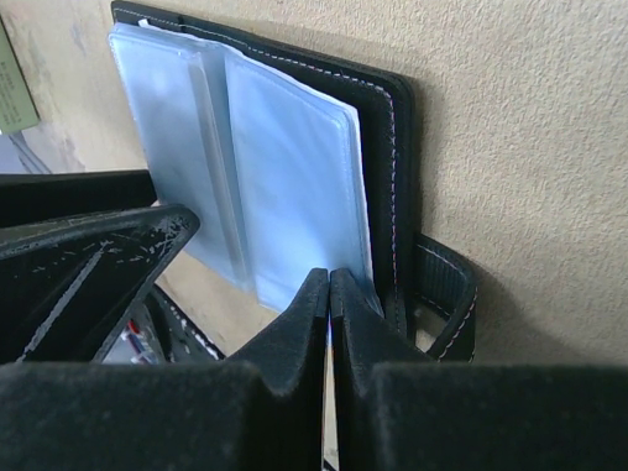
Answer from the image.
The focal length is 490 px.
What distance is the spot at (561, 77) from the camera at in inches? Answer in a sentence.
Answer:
Seen from the camera, the spot at (561, 77) lies at a depth of 3.1 inches.
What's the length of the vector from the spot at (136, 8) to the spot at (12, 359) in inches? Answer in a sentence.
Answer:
In the real scene, the spot at (136, 8) and the spot at (12, 359) are separated by 5.2 inches, point to point.
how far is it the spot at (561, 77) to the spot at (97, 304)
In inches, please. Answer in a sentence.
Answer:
The vector from the spot at (561, 77) to the spot at (97, 304) has a length of 6.4 inches.
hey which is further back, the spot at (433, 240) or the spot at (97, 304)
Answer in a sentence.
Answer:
Of the pair the spot at (433, 240) and the spot at (97, 304), the one farther out is the spot at (97, 304).
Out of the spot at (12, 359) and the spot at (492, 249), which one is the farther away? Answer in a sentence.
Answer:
In this photo, of the spot at (12, 359) and the spot at (492, 249), the more distant one is the spot at (12, 359).
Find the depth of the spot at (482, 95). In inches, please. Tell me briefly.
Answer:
The depth of the spot at (482, 95) is 3.6 inches.
